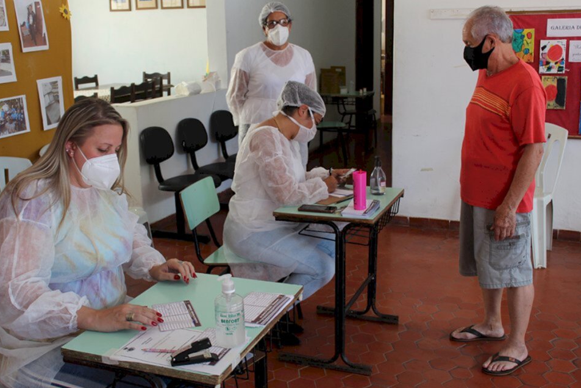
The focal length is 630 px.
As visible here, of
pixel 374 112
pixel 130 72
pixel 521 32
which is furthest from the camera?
pixel 130 72

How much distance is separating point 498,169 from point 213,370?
184cm

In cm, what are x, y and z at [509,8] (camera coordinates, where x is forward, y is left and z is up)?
(478, -167, 141)

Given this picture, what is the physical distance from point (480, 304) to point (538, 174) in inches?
48.8

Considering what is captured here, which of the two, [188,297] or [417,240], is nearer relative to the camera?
[188,297]

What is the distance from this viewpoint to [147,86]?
7.34 m

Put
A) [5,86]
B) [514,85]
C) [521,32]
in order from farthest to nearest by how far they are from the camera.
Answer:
[521,32] → [5,86] → [514,85]

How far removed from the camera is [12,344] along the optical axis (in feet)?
6.51

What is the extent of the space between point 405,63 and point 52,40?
2.73 metres

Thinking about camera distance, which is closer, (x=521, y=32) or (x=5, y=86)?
(x=5, y=86)

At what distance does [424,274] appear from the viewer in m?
4.33

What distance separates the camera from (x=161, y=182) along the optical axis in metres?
5.12

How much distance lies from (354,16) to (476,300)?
6935 mm

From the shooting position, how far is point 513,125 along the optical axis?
2835mm

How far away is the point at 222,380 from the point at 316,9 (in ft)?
25.1

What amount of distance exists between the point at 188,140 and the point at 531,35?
292 centimetres

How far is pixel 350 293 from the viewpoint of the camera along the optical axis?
405cm

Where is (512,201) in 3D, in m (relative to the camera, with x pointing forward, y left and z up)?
(2.85, -1.00, -0.03)

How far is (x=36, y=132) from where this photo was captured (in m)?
3.89

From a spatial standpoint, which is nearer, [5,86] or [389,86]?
[5,86]

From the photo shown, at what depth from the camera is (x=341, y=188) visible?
3.47 metres

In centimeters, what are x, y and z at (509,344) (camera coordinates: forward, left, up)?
(312, -108, -74)

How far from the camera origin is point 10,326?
6.30ft
